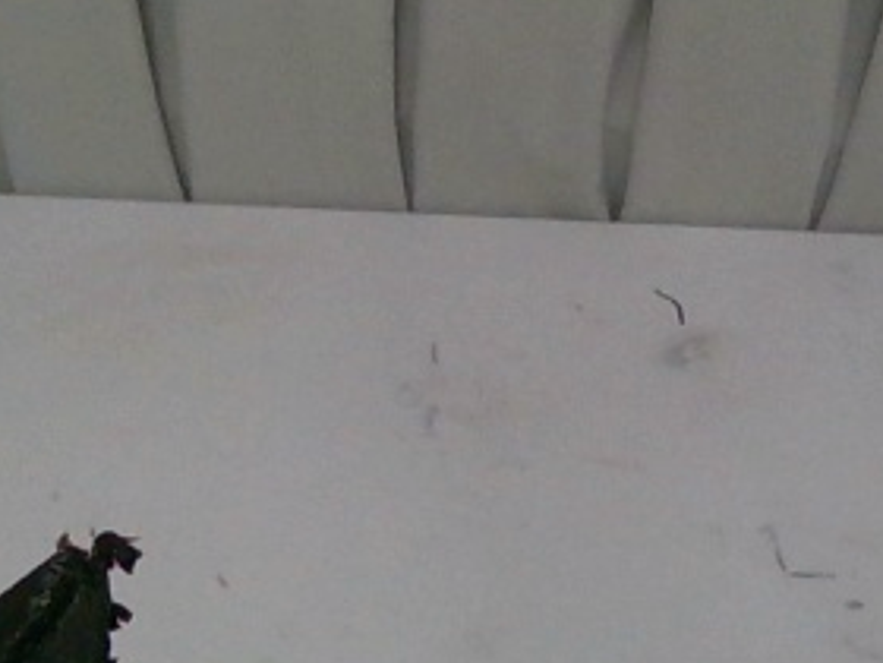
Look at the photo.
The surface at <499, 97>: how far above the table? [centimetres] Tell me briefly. The surface at <499, 97> is 7.9cm above the table.
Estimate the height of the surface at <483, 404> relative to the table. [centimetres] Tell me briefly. Relative to the table, the height of the surface at <483, 404> is 0.0cm.
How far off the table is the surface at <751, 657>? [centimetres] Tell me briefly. Relative to the table, the height of the surface at <751, 657> is 0.0cm.
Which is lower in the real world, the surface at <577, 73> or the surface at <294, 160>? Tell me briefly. Of the surface at <577, 73> and the surface at <294, 160>, the surface at <294, 160> is lower.
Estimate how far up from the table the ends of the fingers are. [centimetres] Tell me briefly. To bring its tips level with the table, the hand must descend 25.7cm.
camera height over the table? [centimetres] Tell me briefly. The camera is 32.7cm above the table.
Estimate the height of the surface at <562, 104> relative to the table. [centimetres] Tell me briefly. Measured up from the table, the surface at <562, 104> is at 7.6cm.
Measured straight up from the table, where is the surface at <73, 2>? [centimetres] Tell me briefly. Measured up from the table, the surface at <73, 2> is at 12.5cm.
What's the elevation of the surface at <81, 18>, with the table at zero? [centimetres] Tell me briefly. Measured up from the table, the surface at <81, 18> is at 11.6cm.
